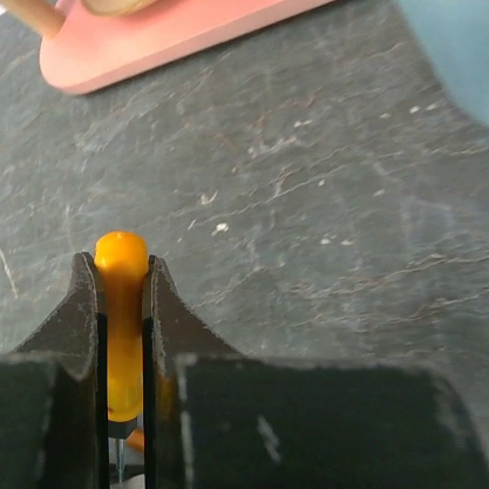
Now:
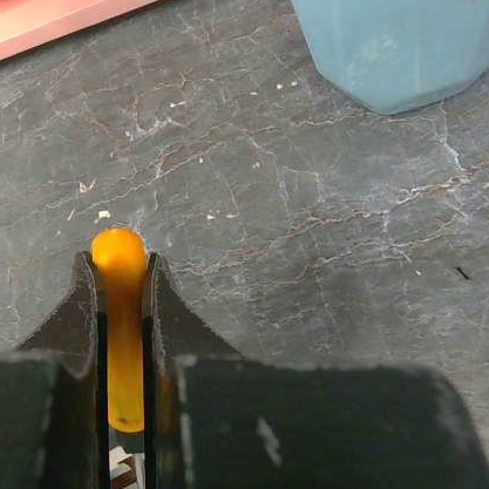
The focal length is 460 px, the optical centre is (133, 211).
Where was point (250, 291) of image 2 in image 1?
[359, 322]
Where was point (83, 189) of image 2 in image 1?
[205, 201]
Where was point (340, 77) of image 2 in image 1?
[477, 112]
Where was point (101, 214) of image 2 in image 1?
[219, 226]
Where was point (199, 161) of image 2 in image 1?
[320, 183]
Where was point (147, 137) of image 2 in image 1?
[269, 155]
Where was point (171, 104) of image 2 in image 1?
[296, 123]
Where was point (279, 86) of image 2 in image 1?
[415, 108]
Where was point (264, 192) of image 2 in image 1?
[385, 222]
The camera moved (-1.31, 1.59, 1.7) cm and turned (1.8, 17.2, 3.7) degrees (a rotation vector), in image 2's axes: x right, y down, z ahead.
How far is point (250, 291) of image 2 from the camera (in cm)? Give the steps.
In image 1: (359, 322)
Lens distortion: small
Without the rotation = (359, 322) rotated by (-1.8, -17.2, -3.7) degrees = (213, 317)
Disparity in x = 213 − 250 = -37 px
Pixels from centre = 213 − 133 = 80 px
Depth = (focal length × move right − pixels from centre × move ahead) ÷ disparity = (460 × (-1.31) − 80 × 1.7) ÷ (-37) = (-602.6 − 136) ÷ (-37) = -738.6 ÷ (-37) = 20.0 cm
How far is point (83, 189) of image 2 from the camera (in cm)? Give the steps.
In image 1: (205, 201)
Lens distortion: small
Without the rotation = (205, 201) rotated by (-1.8, -17.2, -3.7) degrees = (66, 215)
Disparity in y = 215 − 189 = 26 px
Pixels from centre = 215 − 211 = 4 px
Depth = (focal length × move down − pixels from centre × move ahead) ÷ disparity = (460 × 1.59 − 4 × 1.7) ÷ 26 = (731.4 − 6.8) ÷ 26 = 724.6 ÷ 26 = 27.9 cm
